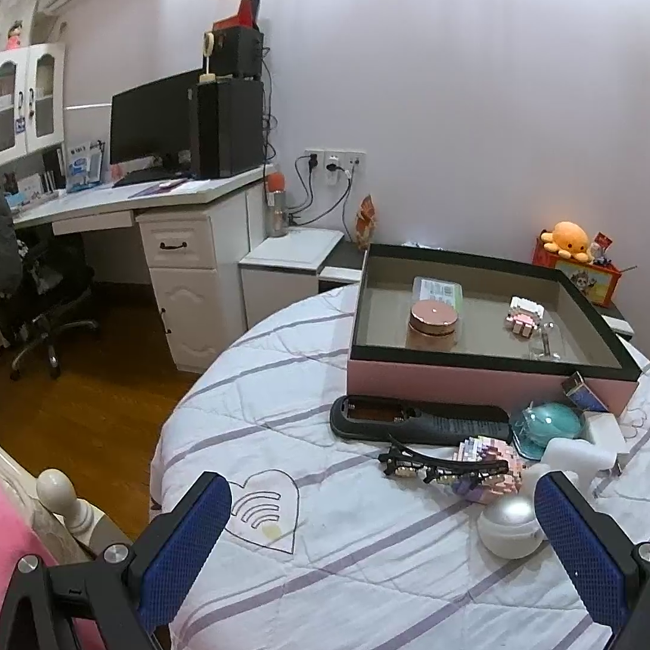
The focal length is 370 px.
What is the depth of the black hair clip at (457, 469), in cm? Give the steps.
Physical size ≈ 9.1 cm
Endpoints: (379, 455), (502, 478)
Apparent size = √((502 - 379)² + (478 - 455)²) = 125 px
Depth = focal length × physical size / apparent size = 370 × 9.1 / 125 = 26.9 cm
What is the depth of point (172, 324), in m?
1.23
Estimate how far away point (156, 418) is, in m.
1.18
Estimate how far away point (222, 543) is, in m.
0.20
